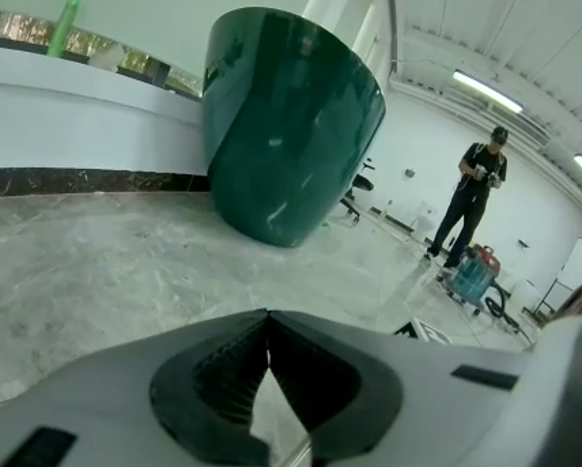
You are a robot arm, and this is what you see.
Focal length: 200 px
How far is the green tub @ column 287, row 130 located from the spot at pixel column 384, row 321?
Options: 73.7 centimeters | 483.2 centimeters | 258.2 centimeters | 138.0 centimeters
73.7 centimeters
How far is the spot at pixel column 449, row 166 located from the spot at pixel column 234, row 56?
Options: 304.3 centimeters | 436.6 centimeters
436.6 centimeters
How far is the spot at pixel column 169, row 292 located from the spot at pixel column 375, row 151?
Options: 758.1 centimeters | 1368.1 centimeters | 420.1 centimeters | 232.8 centimeters
420.1 centimeters
How far is the spot at pixel column 333, row 301 located from the spot at pixel column 405, row 233?
Options: 669.4 centimeters | 341.6 centimeters | 1311.9 centimeters
341.6 centimeters
I'd like to know how much farther the spot at pixel column 333, row 301 is than the green tub @ column 287, row 130 from where the camera is.
Options: 21.9 centimeters | 36.1 centimeters
21.9 centimeters
